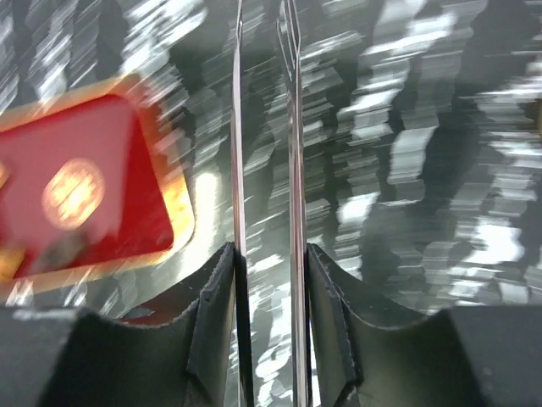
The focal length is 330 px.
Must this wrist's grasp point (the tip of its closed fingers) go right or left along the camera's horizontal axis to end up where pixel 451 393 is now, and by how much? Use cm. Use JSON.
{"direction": "right", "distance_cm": 2.0}

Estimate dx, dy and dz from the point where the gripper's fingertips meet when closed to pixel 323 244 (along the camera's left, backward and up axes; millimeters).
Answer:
(-47, -161, -16)

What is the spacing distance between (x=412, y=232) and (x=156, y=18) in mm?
308

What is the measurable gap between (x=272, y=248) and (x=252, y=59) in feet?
0.57

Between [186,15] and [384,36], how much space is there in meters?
0.18

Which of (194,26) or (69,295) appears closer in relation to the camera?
(194,26)

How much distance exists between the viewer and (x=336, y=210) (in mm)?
304

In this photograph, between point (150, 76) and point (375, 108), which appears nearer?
point (375, 108)

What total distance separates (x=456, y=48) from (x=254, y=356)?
337 mm

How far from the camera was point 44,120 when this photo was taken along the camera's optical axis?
334mm

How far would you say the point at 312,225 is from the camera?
310mm

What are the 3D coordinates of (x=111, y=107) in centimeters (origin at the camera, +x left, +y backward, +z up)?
(15.9, -32.2, 9.7)

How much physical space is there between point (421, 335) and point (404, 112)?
0.918ft

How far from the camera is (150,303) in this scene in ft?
0.28

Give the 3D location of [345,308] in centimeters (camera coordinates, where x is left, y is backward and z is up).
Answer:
(-1.7, -7.7, -2.4)

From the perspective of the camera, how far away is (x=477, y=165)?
0.28 meters

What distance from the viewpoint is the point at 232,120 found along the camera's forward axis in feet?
1.01

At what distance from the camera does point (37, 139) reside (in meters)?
0.34

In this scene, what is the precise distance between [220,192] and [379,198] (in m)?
0.15

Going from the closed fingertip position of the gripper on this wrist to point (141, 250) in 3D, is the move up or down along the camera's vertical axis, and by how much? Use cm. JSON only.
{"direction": "down", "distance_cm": 2.5}

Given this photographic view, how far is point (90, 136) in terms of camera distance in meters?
0.33

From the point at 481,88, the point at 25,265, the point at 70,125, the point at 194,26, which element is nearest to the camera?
the point at 481,88

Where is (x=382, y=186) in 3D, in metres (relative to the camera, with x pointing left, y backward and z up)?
(-0.096, -0.295, 0.019)

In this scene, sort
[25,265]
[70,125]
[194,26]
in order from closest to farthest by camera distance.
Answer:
[194,26] < [70,125] < [25,265]

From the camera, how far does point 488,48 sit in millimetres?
269

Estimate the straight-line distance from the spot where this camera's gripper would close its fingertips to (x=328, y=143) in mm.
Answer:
174

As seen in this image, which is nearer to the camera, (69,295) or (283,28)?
(283,28)
